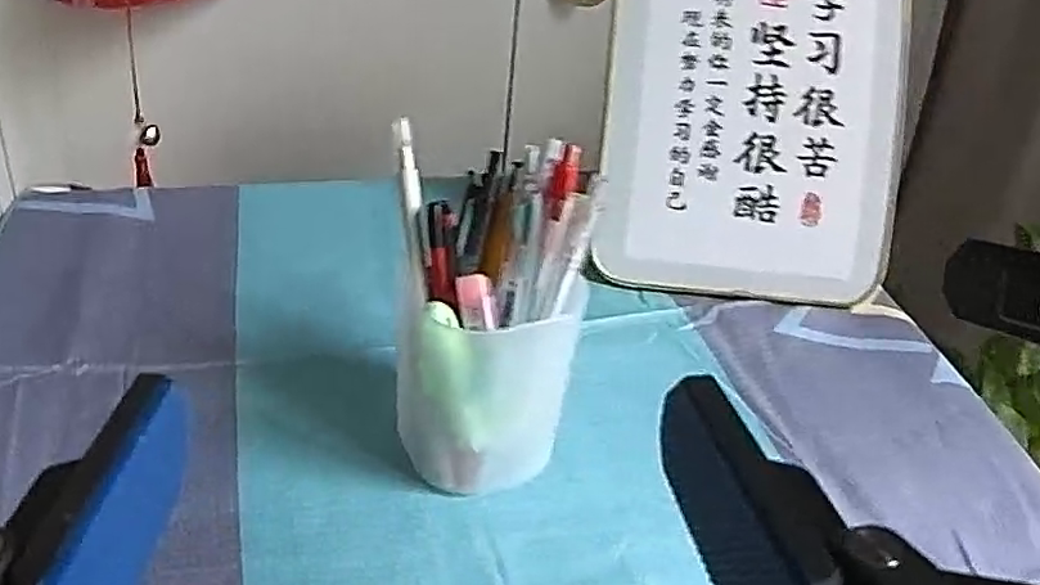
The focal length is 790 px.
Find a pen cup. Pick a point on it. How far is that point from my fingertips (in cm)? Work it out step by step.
Where the fingertips would meet: at (435, 388), depth ≈ 13.1 cm
Pen cup: at (478, 396), depth ≈ 29.4 cm
Forward = object depth - fingertip depth = 29.4 - 13.1 = 16.3 cm
Right of the fingertips ≈ 1.6 cm
Down from the fingertips ≈ 4.7 cm
Straight-line distance = sqrt(forward^2 + right^2 + down^2) = sqrt(16.3^2 + 1.6^2 + 4.7^2) = 17.0 cm
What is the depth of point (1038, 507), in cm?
29.2
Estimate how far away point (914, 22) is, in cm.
80.0
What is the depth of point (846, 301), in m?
0.443
